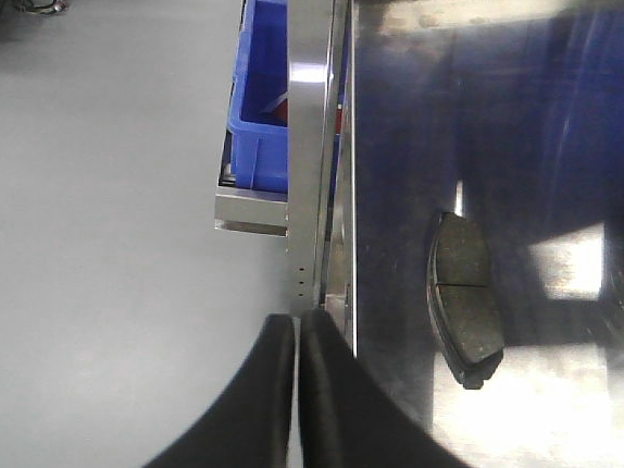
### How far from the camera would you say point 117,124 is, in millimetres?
The camera is 1475 millimetres from point 117,124.

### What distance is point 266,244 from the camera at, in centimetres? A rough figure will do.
It's 127 centimetres away.

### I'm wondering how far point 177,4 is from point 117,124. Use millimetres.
Best guess: 569 millimetres.

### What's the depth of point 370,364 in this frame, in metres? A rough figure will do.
Roughly 0.30 metres from the viewpoint.

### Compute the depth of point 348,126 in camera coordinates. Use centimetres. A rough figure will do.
Maybe 42 centimetres.

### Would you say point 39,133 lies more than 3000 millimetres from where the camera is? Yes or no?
no

